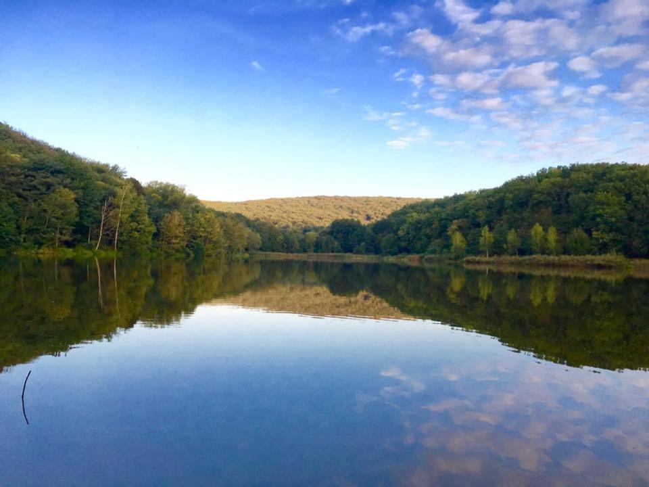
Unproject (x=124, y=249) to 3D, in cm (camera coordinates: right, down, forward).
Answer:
(-3053, 98, 6875)

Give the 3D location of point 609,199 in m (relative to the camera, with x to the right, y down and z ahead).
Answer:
(43.75, -6.70, 69.31)

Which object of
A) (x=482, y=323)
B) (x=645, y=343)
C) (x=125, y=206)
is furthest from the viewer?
(x=125, y=206)

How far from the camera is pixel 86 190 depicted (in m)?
63.5

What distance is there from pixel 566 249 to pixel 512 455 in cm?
7880

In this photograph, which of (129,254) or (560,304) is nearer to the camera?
(560,304)

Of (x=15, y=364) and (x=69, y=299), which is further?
(x=69, y=299)

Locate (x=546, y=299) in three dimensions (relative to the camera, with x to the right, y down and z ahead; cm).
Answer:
(1136, 285, 2309)

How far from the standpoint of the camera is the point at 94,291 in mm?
21047

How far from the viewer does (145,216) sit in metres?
70.2

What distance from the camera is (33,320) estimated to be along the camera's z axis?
13195 millimetres

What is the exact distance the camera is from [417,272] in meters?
49.9

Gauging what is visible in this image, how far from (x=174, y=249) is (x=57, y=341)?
230 ft

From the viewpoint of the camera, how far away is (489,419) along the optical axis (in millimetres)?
7121

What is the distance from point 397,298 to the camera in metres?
23.4

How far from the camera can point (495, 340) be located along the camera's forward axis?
43.2 feet

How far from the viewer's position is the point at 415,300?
2255 cm

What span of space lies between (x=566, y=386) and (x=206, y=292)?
18.3 meters

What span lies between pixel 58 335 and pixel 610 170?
282ft

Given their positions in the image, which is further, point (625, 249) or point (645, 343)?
point (625, 249)

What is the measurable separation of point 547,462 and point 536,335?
351 inches

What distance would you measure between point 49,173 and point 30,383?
204 feet

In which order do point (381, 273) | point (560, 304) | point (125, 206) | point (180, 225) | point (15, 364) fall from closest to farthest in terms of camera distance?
1. point (15, 364)
2. point (560, 304)
3. point (381, 273)
4. point (125, 206)
5. point (180, 225)
